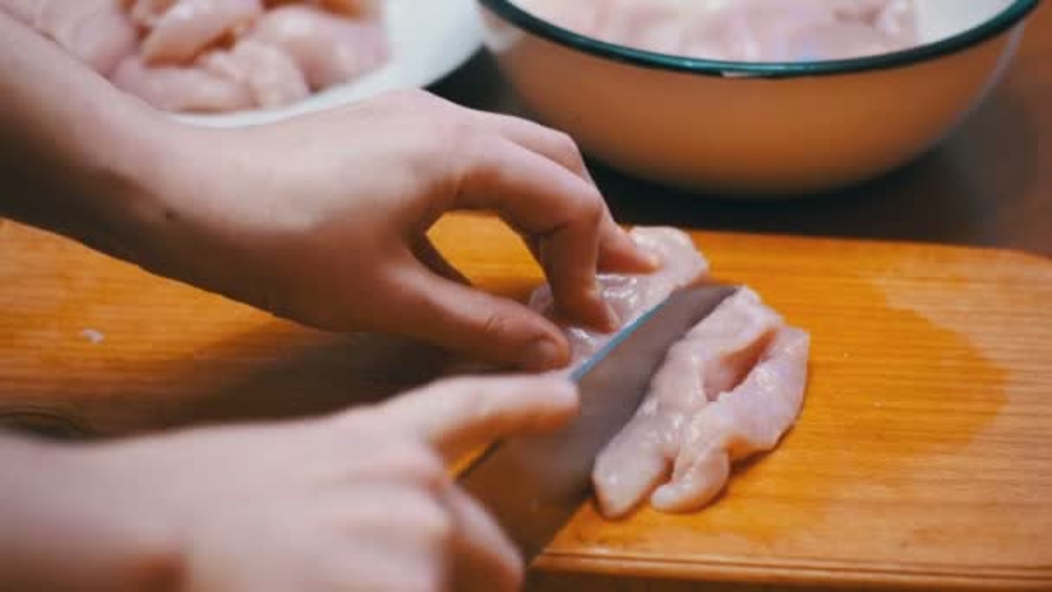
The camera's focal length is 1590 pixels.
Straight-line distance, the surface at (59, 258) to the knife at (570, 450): 9.6 inches.
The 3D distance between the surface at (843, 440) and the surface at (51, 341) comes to 11.7 inches.
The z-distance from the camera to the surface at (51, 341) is 23.8 inches.
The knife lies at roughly 20.7 inches from the camera.
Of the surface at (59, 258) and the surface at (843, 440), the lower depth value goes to the surface at (843, 440).
